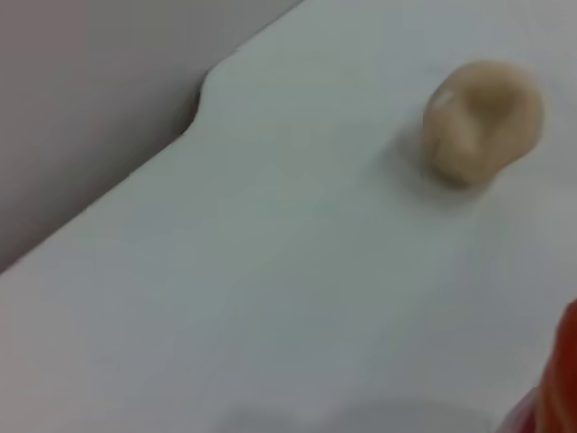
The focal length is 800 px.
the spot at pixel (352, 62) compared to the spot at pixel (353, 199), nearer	the spot at pixel (353, 199)
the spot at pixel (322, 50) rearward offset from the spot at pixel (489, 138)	3.3 in
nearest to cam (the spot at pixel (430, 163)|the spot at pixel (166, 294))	the spot at pixel (166, 294)
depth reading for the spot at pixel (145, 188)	15.5 in
